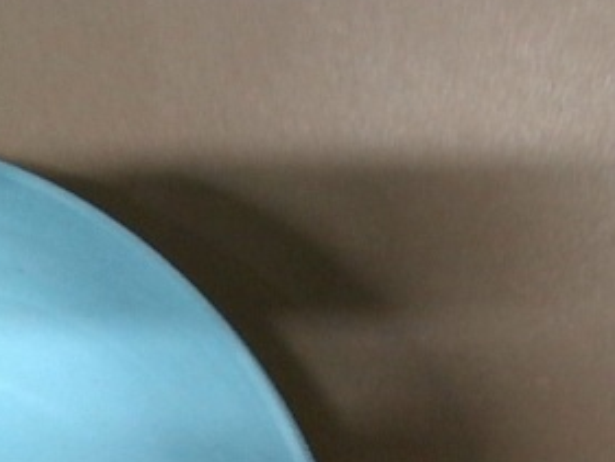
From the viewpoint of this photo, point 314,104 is 6.5 in away.
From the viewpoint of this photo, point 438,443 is 6.5 in away.
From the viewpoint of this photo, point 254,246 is 6.7 in away.
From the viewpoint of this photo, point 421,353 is 6.5 in away.
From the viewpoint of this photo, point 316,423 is 6.6 in away.
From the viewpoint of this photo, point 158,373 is 6.5 in away.
